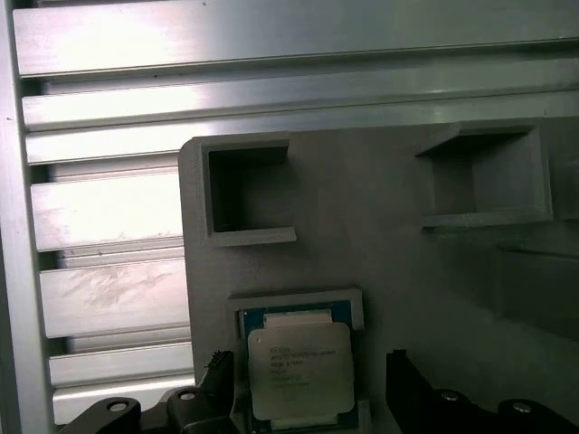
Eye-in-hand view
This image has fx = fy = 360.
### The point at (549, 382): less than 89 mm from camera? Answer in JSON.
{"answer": false}

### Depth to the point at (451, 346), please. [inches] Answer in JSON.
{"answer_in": 6.6}

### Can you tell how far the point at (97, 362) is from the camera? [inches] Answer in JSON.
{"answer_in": 6.5}

